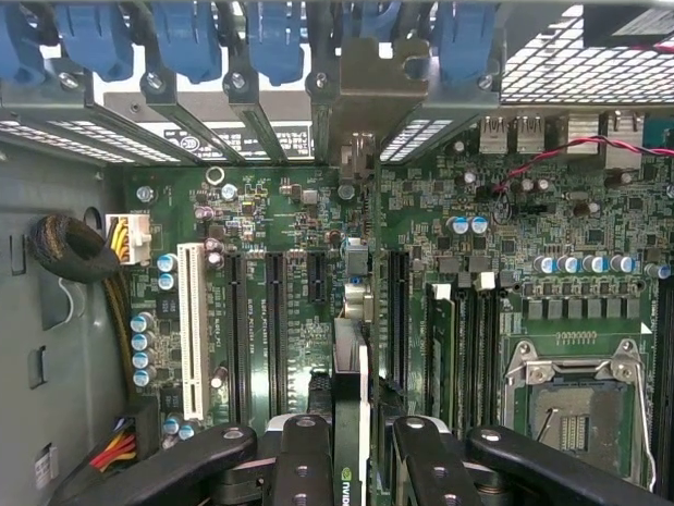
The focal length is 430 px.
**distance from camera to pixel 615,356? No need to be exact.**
225 mm.

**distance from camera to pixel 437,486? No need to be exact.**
76 mm.

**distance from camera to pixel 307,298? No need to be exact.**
218 mm.

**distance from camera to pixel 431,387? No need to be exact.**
222 mm.

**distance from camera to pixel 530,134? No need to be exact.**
201 mm.

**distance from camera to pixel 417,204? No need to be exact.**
217 mm.

